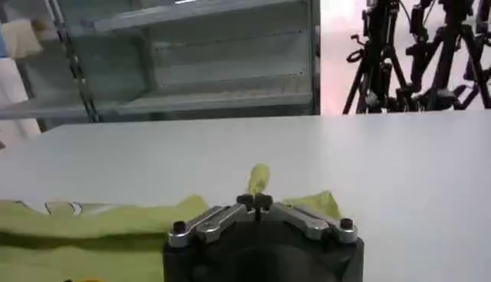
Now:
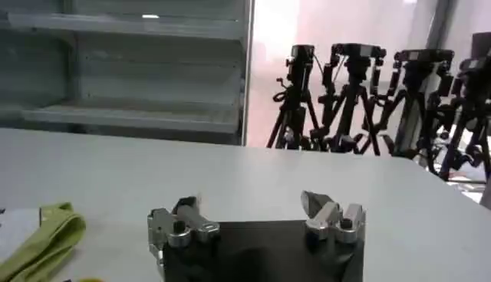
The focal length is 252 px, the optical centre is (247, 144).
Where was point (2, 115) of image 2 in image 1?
[103, 112]
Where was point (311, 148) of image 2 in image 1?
[399, 109]
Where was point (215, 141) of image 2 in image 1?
[286, 114]
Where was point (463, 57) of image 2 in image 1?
out of view
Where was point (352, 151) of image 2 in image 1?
[451, 107]
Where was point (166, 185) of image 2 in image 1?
[266, 163]
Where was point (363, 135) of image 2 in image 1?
[466, 86]
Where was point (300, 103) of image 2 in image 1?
[384, 60]
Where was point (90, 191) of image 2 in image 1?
[196, 174]
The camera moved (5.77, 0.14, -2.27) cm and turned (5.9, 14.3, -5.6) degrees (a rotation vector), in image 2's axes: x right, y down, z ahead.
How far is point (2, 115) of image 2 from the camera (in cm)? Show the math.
Same point in image 1: (103, 112)
Lens distortion: small
Corrected for the turn = (103, 112) rotated by (-5.9, -14.3, 5.6) degrees = (10, 114)
Shift in x = 10 - 2 = 8 px, too small to triangulate
Estimated depth ≈ 94.7 cm
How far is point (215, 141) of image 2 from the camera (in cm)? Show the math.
Same point in image 1: (286, 114)
Lens distortion: small
Corrected for the turn = (286, 114) rotated by (-5.9, -14.3, 5.6) degrees = (224, 141)
Shift in x = 224 - 215 = 9 px, too small to triangulate
Estimated depth ≈ 137.1 cm
